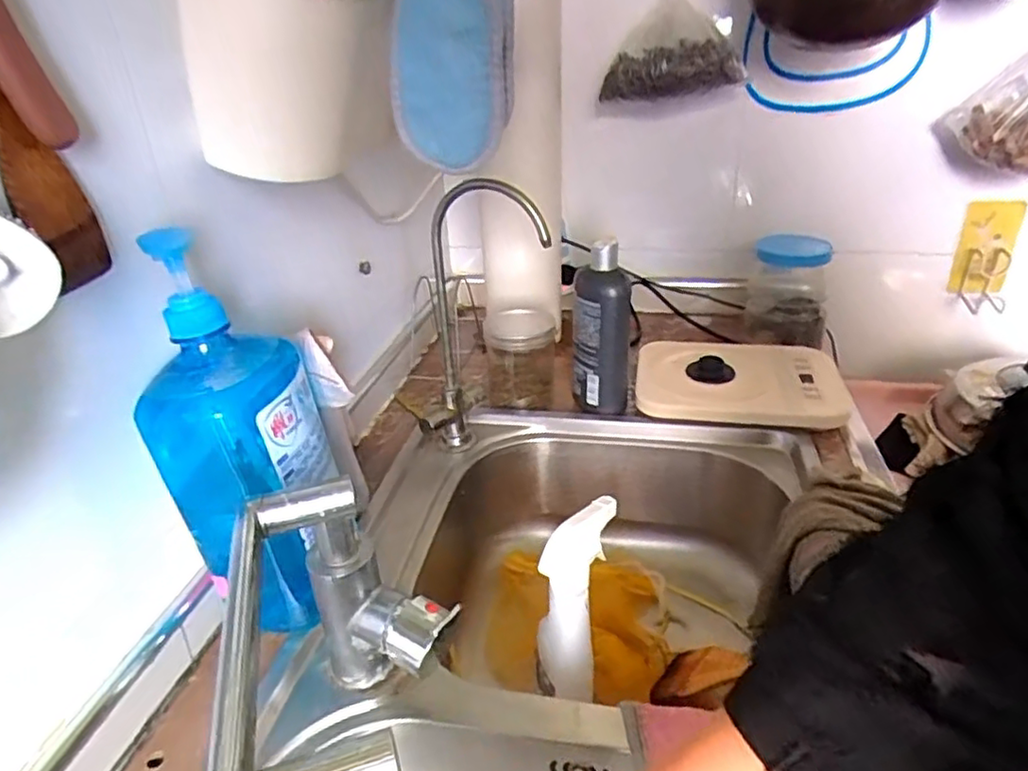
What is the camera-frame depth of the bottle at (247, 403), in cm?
44.1
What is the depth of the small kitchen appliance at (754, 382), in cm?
76.0
